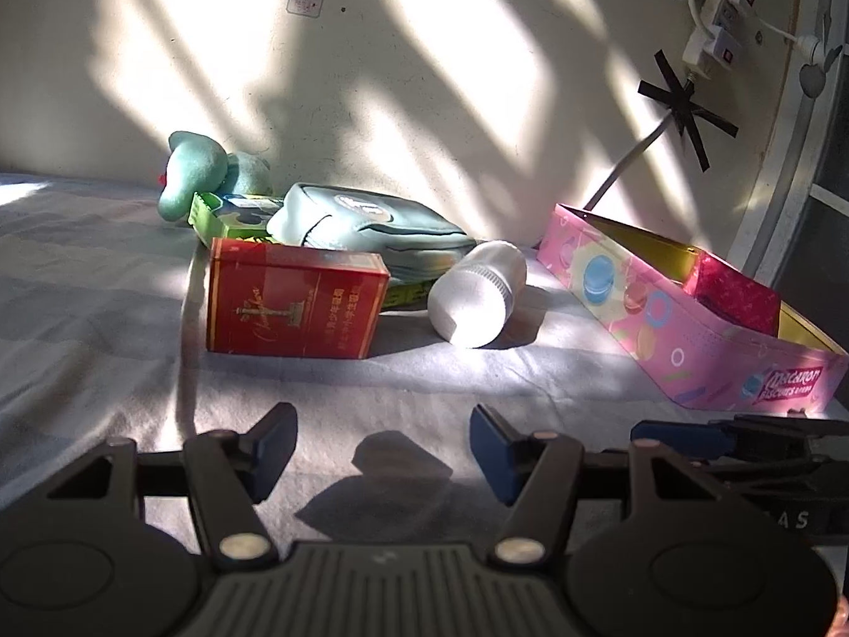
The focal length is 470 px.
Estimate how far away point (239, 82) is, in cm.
41.9
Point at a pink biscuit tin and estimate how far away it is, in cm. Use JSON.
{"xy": [627, 273], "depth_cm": 36.4}
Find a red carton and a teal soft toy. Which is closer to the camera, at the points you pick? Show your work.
Red carton: at (276, 301), depth ≈ 22.4 cm
Teal soft toy: at (200, 166), depth ≈ 35.3 cm
Comparison: 22.4 < 35.3
Closer to the camera: red carton
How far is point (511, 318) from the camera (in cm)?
35.0
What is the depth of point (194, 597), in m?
0.05
